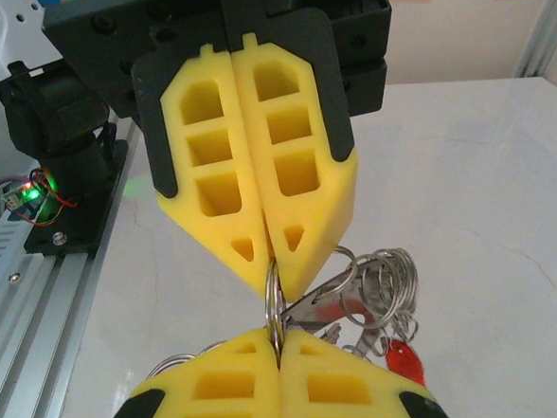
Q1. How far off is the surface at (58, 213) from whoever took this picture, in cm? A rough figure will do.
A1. 39 cm

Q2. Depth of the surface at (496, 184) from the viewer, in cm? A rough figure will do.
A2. 44 cm

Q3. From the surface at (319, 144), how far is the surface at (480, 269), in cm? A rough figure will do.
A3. 32 cm

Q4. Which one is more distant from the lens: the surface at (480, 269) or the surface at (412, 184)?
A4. the surface at (412, 184)

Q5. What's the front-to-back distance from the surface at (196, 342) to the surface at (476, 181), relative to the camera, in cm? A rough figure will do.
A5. 15 cm

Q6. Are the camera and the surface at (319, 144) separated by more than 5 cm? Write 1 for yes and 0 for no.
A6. 1

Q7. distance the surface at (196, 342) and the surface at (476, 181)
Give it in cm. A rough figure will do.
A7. 37 cm

